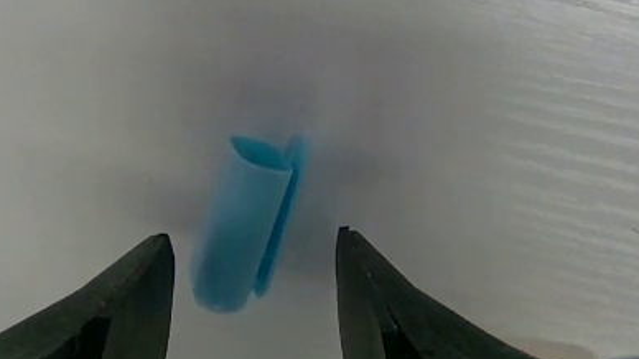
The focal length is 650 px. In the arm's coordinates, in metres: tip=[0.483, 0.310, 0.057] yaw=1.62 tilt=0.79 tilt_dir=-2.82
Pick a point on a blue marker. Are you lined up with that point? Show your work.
Blue marker: pixel (242, 234)
Where the gripper would land if lowered straight down: (253, 245)
Gap right in the picture ≈ -0.001 m
Gap up in the picture ≈ 0.004 m
Picture right, in the arm's axes = (cos(yaw), sin(yaw)) = (cos(1.62), sin(1.62)) = (-0.049, 0.999)
Picture up, in the arm's axes = (-sin(yaw), cos(yaw)) = (-0.999, -0.049)
Move = gap right * picture right + gap up * picture up = -0.001 * (-0.049, 0.999) + 0.004 * (-0.999, -0.049) = (-0.004, -0.001) m
New position = tip + move = (0.483, 0.310) + (-0.004, -0.001) = (0.479, 0.309) m
Length of the move = sqrt((-0.004)^2 + (-0.001)^2) = 0.004 m
Lined up (within 0.02 m)? 0.004 < 0.02, so yes
